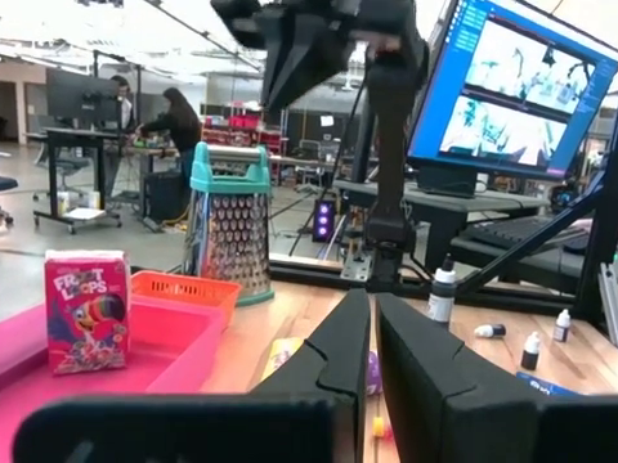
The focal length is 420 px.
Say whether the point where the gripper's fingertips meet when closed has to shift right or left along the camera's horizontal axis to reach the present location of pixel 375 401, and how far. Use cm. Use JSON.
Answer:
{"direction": "right", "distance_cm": 4.6}

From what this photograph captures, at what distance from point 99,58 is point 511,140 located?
4.566 metres

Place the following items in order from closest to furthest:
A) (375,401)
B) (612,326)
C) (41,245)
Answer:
(375,401) < (612,326) < (41,245)

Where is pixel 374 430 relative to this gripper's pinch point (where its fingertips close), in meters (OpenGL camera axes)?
(0.038, -0.148, -0.239)

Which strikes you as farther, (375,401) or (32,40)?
(32,40)

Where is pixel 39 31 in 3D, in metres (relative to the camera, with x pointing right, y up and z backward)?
(-2.697, 2.009, -4.339)

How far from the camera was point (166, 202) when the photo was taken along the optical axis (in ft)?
11.956

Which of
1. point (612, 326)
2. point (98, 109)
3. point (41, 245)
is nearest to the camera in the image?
point (612, 326)

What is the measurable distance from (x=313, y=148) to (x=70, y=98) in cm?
205.1

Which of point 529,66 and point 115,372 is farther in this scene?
point 529,66

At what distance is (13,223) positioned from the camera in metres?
3.337

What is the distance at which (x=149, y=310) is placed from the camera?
0.474m

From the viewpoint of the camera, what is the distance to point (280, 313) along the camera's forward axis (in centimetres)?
54.3

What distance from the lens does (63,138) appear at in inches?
133.30

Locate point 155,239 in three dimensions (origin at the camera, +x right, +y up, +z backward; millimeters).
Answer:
(-1163, -65, -3245)

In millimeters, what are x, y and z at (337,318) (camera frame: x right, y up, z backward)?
(6, -18, -86)

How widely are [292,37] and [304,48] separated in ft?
0.042

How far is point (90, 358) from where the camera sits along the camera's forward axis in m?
0.417

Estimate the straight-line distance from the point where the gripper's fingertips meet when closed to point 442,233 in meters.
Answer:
0.954

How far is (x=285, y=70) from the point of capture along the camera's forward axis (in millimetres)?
323

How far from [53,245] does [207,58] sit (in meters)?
2.519

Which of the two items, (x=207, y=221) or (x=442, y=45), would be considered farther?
(x=442, y=45)

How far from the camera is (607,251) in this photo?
63.1cm

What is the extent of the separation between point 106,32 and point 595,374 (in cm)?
506.3

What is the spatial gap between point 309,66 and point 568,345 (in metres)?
0.466

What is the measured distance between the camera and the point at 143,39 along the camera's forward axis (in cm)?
438.3

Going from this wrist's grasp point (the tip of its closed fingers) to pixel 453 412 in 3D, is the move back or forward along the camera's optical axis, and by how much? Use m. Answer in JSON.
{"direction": "back", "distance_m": 0.053}
